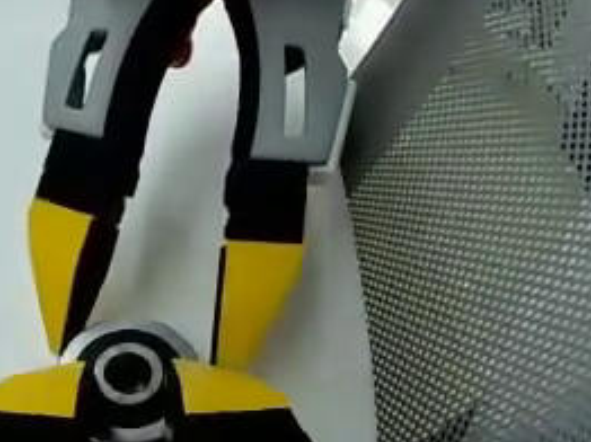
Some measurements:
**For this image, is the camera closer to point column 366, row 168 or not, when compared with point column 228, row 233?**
no

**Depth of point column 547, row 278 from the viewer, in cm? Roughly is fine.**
16

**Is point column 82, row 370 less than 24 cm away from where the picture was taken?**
yes

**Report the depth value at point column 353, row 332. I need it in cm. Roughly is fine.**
17

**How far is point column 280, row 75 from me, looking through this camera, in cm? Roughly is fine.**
13

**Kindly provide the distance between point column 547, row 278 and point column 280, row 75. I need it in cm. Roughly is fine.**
12

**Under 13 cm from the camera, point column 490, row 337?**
no

